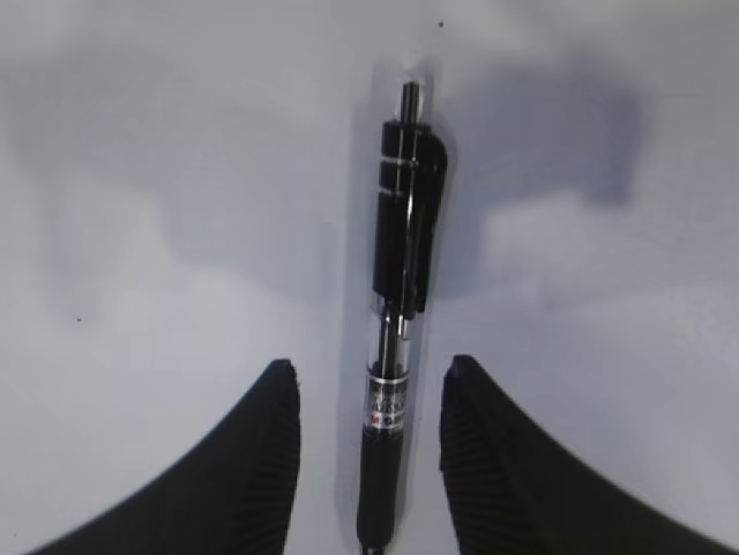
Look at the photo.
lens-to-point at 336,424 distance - 6.7 in.
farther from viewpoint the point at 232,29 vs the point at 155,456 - The point at 155,456.
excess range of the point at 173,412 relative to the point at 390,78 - 1.5 in.
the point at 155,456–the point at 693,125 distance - 7.0 in.
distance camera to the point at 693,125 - 5.2 in.
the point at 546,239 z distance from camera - 5.7 in.
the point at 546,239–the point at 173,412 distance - 4.8 in.
